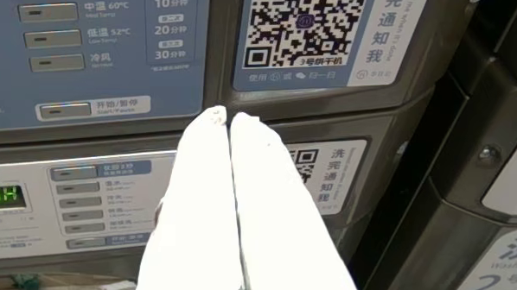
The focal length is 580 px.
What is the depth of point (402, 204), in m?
0.55
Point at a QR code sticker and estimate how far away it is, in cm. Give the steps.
Position in the image: (308, 1)
Edge pixels: (249, 18), (360, 18)
Size in the image = 360 - 249 = 111 px
Actual size ≈ 6.2 cm
Depth = focal length · actual size / size in the image = 580 · 6.2 / 111 = 32.4 cm
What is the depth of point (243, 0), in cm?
28.7
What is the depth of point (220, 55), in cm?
31.0
